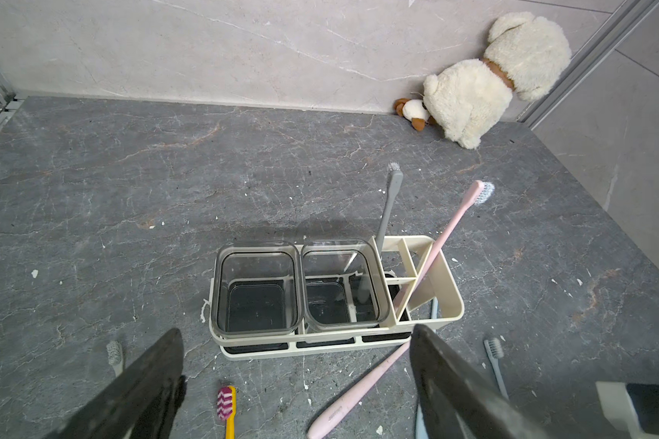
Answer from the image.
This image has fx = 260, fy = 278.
The pale pink toothbrush at pixel (481, 190) sideways from the fingers: how far in m?
0.16 m to the right
In the robot's wrist image, does the tool tip move up or down to aim at the grey toothbrush at pixel (494, 348)?
down
Checking alignment with the grey toothbrush at pixel (494, 348): does the arm go left or right?
right
how far forward along the approach axis is the pale pink toothbrush at pixel (481, 190) relative to the finger tips
Report lengths in m.
0.14 m
would 0.061 m of forward travel leave the gripper short of the grey toothbrush at pixel (494, 348)
Write 1 for yes and 0 for no.
1
